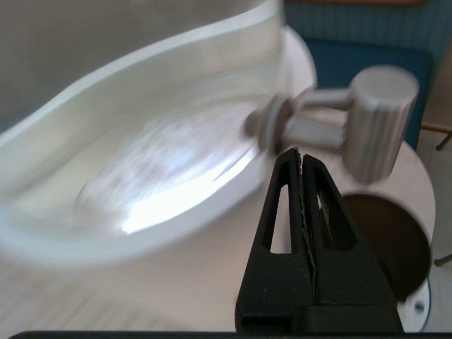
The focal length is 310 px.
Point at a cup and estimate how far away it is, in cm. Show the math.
Position in the image: (391, 245)
Opposite edges: (372, 195), (421, 283)
Span in the image = √((421 - 372)² + (283 - 195)²) = 101 px
True span ≈ 6.4 cm
Distance = focal length · true span / span in the image = 310 · 6.4 / 101 = 19.6 cm
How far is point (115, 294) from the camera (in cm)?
36.2
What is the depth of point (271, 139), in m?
0.146
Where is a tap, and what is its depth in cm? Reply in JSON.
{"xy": [376, 123], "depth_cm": 11.9}
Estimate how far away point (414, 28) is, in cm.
101.5
